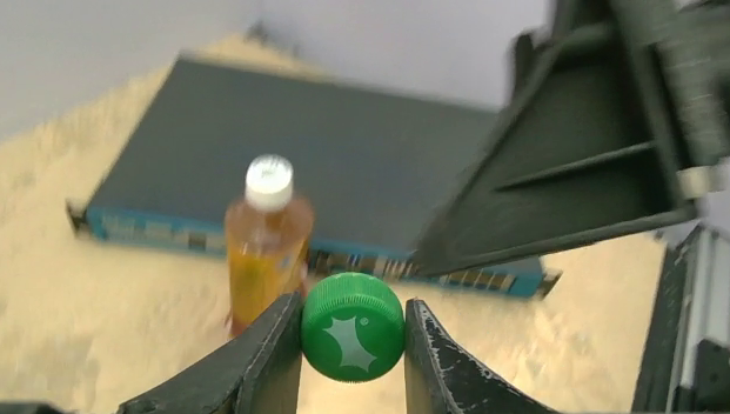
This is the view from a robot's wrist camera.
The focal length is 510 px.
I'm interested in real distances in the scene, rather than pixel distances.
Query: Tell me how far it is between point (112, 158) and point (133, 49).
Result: 0.177 m.
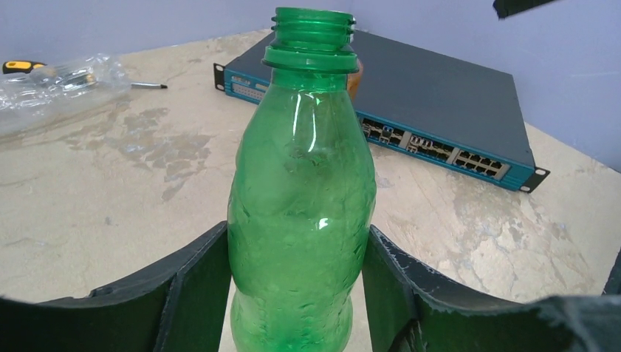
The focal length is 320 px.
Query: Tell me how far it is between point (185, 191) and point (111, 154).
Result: 0.108 m.
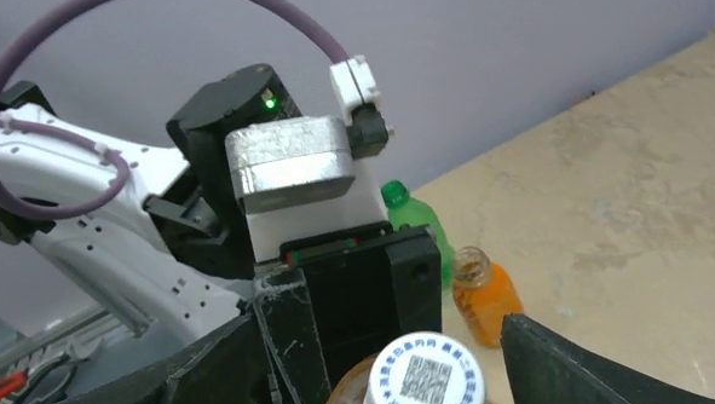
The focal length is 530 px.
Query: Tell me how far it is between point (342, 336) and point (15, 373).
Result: 0.970 m.
